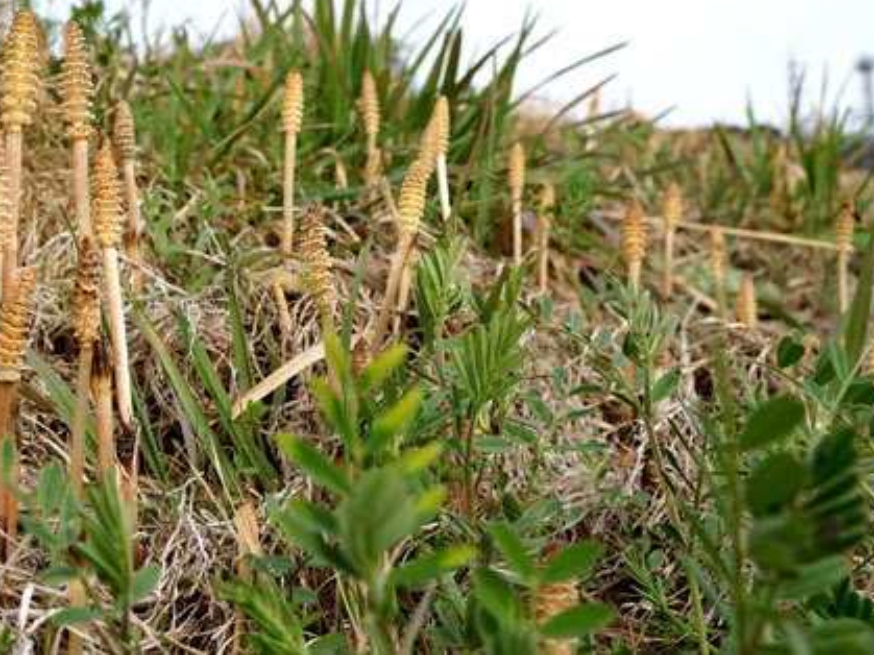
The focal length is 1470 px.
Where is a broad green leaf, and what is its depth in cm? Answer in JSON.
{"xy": [578, 620], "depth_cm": 41.4}
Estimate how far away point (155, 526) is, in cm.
58.9
